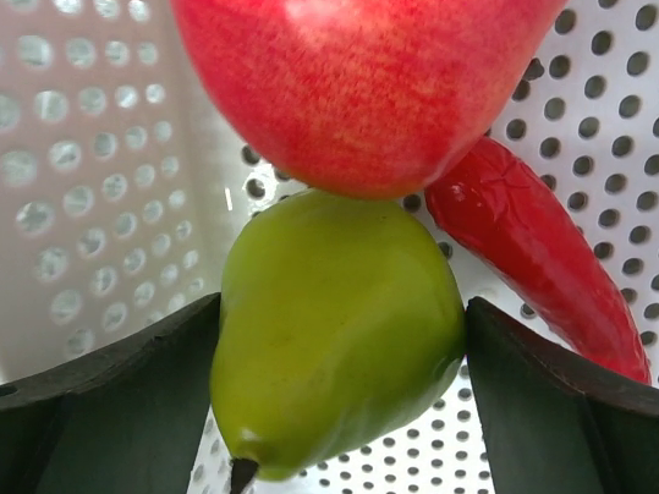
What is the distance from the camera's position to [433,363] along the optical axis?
11.9cm

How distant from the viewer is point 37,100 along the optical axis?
0.11 meters

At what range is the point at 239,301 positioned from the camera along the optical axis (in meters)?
0.11

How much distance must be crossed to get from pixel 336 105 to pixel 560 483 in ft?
0.23

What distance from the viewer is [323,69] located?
0.07 m

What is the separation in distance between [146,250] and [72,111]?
4.5 cm

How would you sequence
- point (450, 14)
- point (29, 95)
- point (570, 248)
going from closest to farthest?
point (450, 14)
point (29, 95)
point (570, 248)

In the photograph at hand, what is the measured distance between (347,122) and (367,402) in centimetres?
6.2

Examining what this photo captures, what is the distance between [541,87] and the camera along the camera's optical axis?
13.8 cm

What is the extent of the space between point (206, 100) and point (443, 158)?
0.10m

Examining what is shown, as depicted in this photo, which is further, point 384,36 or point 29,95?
point 29,95

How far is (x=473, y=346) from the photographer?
0.431 feet

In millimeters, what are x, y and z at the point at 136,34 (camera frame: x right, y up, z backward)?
(-52, 58, -133)

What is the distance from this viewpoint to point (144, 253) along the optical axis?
146 millimetres

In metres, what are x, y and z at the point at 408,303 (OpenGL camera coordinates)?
(0.019, -0.014, -0.115)

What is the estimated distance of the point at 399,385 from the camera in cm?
11.2

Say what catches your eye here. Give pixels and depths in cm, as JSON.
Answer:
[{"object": "green pear", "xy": [325, 324], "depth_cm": 10.5}, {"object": "white basket", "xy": [81, 141], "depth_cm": 12.1}]

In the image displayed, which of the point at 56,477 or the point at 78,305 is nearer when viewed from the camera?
the point at 56,477
